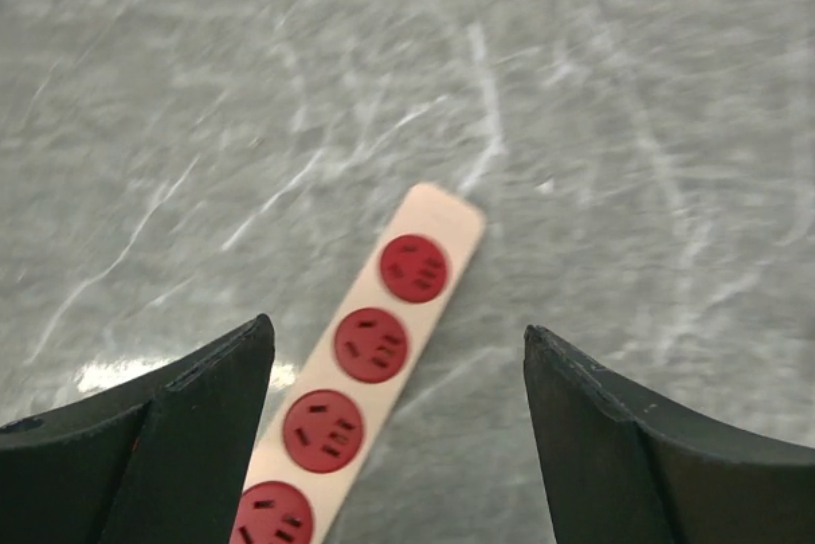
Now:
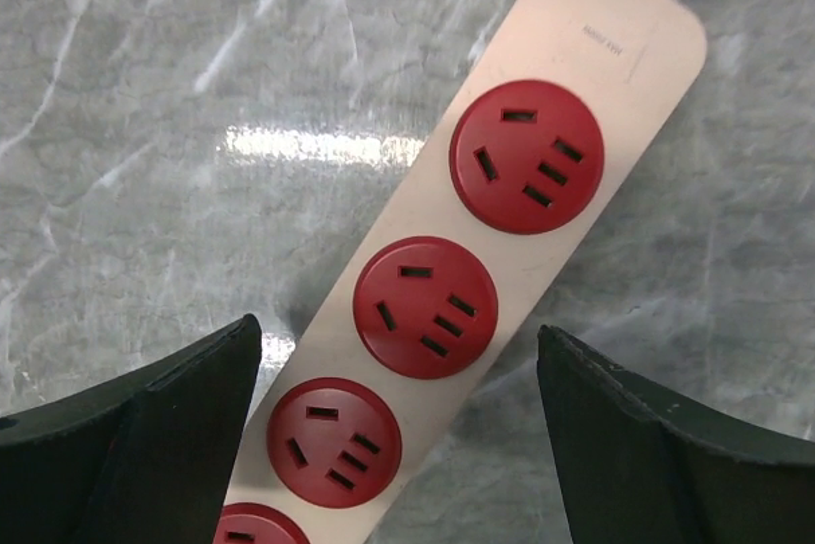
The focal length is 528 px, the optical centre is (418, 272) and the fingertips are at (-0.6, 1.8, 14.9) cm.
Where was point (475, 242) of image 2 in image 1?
[395, 307]
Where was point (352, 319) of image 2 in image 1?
[334, 352]
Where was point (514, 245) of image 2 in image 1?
[414, 307]
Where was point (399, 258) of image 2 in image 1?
[356, 318]
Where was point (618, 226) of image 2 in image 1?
[462, 311]
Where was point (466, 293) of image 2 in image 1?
[393, 333]
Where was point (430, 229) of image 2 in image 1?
[371, 303]
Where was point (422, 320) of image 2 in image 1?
[371, 349]
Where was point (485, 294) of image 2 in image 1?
[402, 333]
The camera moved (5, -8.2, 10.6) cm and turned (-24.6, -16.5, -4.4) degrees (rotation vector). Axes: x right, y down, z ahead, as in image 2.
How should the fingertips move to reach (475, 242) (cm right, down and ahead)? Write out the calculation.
Same point in image 1: (395, 307)
Lens distortion: small
Without the rotation = (395, 307) rotated by (24.6, 16.5, 4.4) degrees = (562, 72)
Shift in y = 72 - 242 = -170 px
Pixels from centre = 72 - 272 = -200 px
Depth = (focal length * move down - pixels from centre * move ahead) / shift = (528 * (-8.2) - (-200) * 10.6) / (-170) = (-4329.6 - (-2120)) / (-170) = -2209.6 / (-170) = 13.0 cm
Right of the camera = (x - centre x) * depth / focal length = (475 - 418) * 13.0 / 528 = 1.4 cm
Down from the camera = (y - centre y) * depth / focal length = (242 - 272) * 13.0 / 528 = -0.7 cm
From the fingertips = (right, down, depth) - fingertips = (1.4, -0.7, 13.0) - (-0.6, 1.8, 14.9) = (2.0, -2.5, -1.9) cm
Is that point where the fingertips would close? no
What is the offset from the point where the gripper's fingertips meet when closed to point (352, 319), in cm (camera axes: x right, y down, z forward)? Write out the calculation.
Same point in image 1: (334, 352)
Lens distortion: small
Without the rotation = (334, 352) rotated by (24.6, 16.5, 4.4) degrees = (492, 119)
Shift in y = 119 - 319 = -200 px
Pixels from centre = 119 - 272 = -153 px
Depth = (focal length * move down - pixels from centre * move ahead) / shift = (528 * (-8.2) - (-153) * 10.6) / (-200) = (-4329.6 - (-1621.8)) / (-200) = -2707.8 / (-200) = 13.5 cm
Right of the camera = (x - centre x) * depth / focal length = (352 - 418) * 13.5 / 528 = -1.7 cm
Down from the camera = (y - centre y) * depth / focal length = (319 - 272) * 13.5 / 528 = 1.2 cm
From the fingertips = (right, down, depth) - fingertips = (-1.7, 1.2, 13.5) - (-0.6, 1.8, 14.9) = (-1.1, -0.6, -1.4) cm
Is that point where the fingertips would close? maybe
